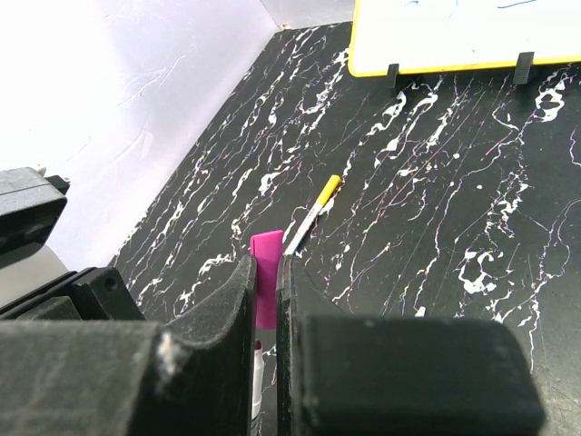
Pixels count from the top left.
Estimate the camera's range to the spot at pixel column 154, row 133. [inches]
26.8 inches

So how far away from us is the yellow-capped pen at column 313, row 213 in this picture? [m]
0.436 meters

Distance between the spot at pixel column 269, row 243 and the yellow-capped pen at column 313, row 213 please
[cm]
29.8 centimeters

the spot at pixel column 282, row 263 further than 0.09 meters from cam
Yes

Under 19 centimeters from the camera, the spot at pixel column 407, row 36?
No

